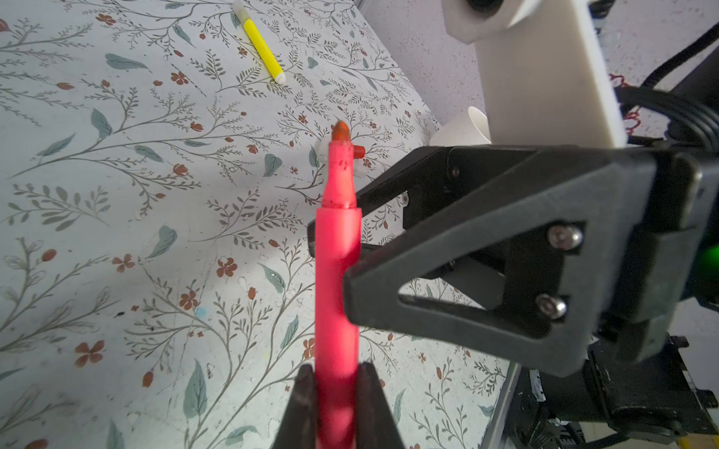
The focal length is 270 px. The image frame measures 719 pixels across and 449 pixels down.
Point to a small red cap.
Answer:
(358, 151)

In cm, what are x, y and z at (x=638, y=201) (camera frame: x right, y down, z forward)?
(7.8, -0.6, 8.2)

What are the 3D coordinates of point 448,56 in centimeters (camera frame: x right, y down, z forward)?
(19.5, -34.9, 61.3)

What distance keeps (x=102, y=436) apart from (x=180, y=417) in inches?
1.51

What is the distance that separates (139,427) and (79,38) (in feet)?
1.020

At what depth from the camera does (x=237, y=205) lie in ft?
0.807

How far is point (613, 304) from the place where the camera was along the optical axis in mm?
92

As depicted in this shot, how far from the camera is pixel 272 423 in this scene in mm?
191

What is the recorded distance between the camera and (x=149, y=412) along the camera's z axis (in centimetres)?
15.4

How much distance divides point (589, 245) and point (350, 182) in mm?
70

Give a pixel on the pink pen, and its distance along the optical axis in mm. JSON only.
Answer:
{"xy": [336, 279], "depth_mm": 83}

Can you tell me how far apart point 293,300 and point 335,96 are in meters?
0.314

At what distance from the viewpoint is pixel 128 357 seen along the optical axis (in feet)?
0.521

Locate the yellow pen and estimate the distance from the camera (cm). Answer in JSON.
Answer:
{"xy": [262, 51], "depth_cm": 35.2}

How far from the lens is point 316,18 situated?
1.651 ft

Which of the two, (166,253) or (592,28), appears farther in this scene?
(166,253)

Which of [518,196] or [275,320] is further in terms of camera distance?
[275,320]

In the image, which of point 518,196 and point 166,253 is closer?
point 518,196

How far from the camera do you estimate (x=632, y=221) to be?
84 millimetres

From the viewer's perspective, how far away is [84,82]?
213mm
